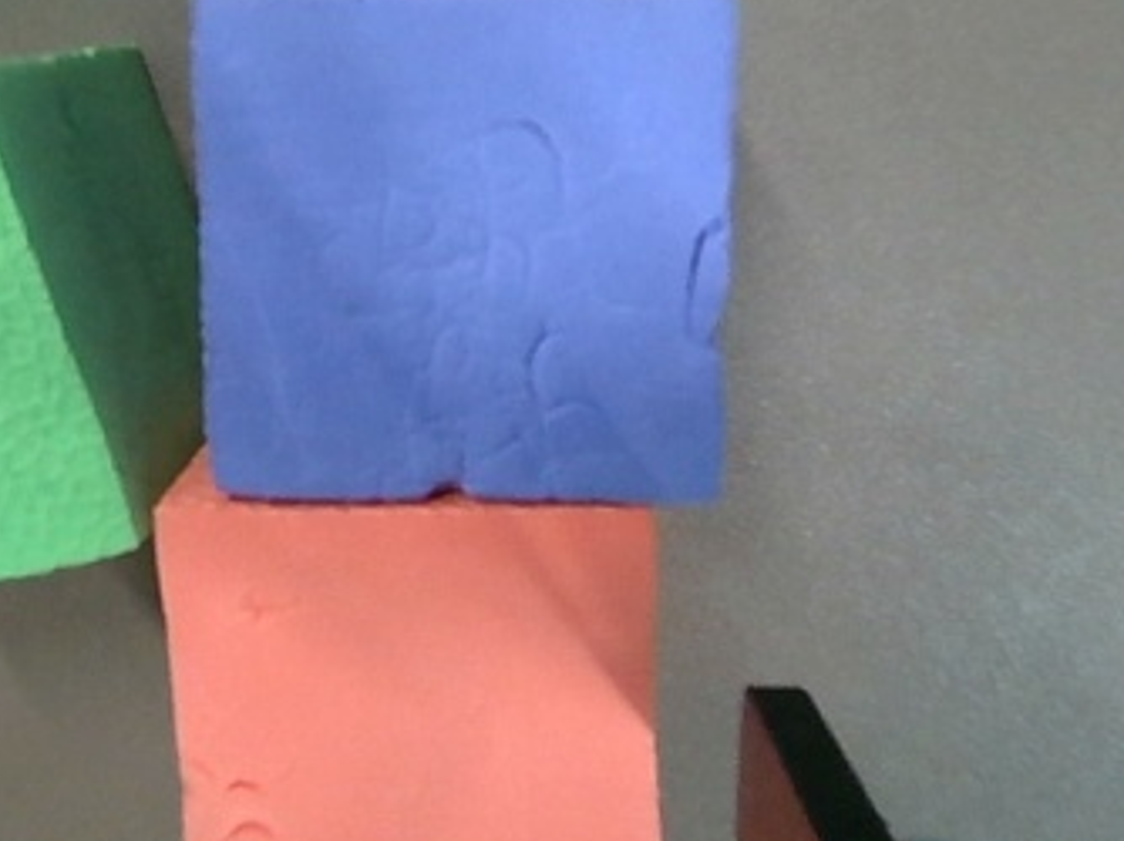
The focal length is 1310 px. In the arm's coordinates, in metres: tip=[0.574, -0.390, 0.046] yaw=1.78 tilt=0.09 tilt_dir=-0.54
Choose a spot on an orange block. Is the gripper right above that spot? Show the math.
Orange block: pixel (412, 681)
Spot straight below the gripper: (359, 753)
Offset right in the image ≈ 0.008 m
Offset up in the image ≈ 0.016 m
Image right, in the arm's axes = (cos(yaw), sin(yaw)) = (cos(1.78), sin(1.78)) = (-0.208, 0.978)
Image up, in the arm's axes = (-sin(yaw), cos(yaw)) = (-0.978, -0.208)
Move = offset right · image right + offset up · image up = 0.008 · (-0.208, 0.978) + 0.016 · (-0.978, -0.208) = (-0.017, 0.004) m
Target = tip + move = (0.574, -0.390) + (-0.017, 0.004) = (0.557, -0.386) m
Length of the move = √((-0.017)² + 0.004²) = 0.017 m
Lined up (within 0.02 m)? 0.017 < 0.02, so yes
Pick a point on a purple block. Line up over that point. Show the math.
Purple block: pixel (466, 186)
Spot straight below the gripper: (359, 753)
Offset right in the image ≈ 0.015 m
Offset up in the image ≈ 0.072 m
Image right, in the arm's axes = (cos(yaw), sin(yaw)) = (cos(1.78), sin(1.78)) = (-0.208, 0.978)
Image up, in the arm's axes = (-sin(yaw), cos(yaw)) = (-0.978, -0.208)
Move = offset right · image right + offset up · image up = 0.015 · (-0.208, 0.978) + 0.072 · (-0.978, -0.208) = (-0.074, 0.000) m
Target = tip + move = (0.574, -0.390) + (-0.074, 0.000) = (0.500, -0.390) m
Length of the move = √((-0.074)² + 0.000²) = 0.074 m
Already lined up (within 0.02 m)? 0.074 ≥ 0.02, so no
